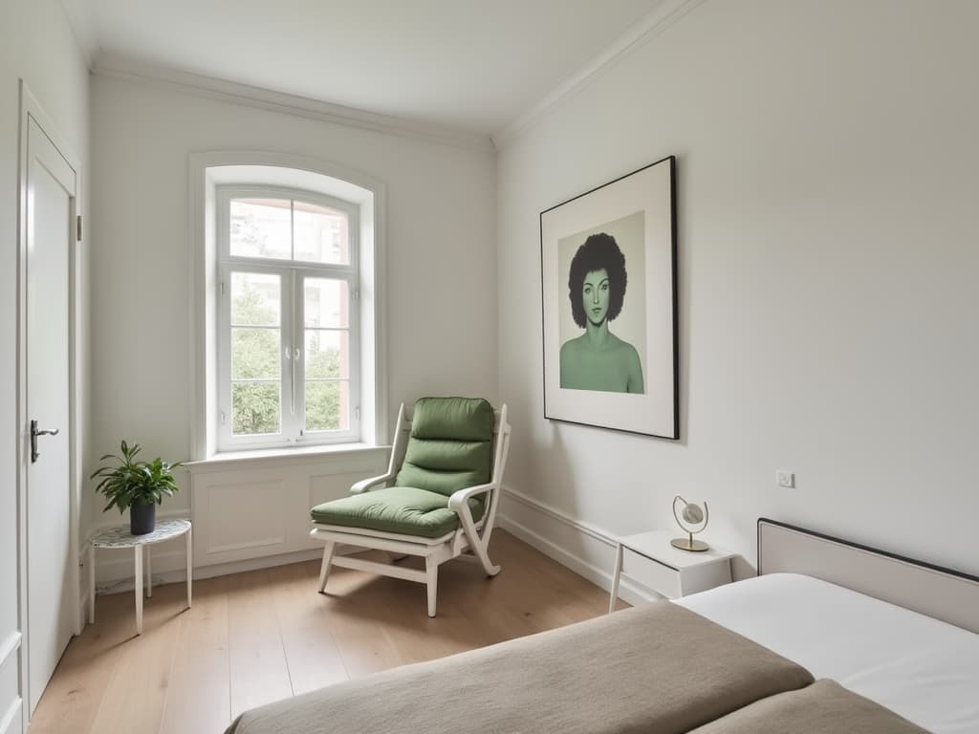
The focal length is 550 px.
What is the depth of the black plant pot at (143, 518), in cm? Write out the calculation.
Endpoints: (143, 501), (143, 535)
True size: about 16.2 cm
Size in the image = 535 - 501 = 34 px
Distance from the camera = focal length * true size / size in the image = 550 * 16.2 / 34 = 262.1 cm
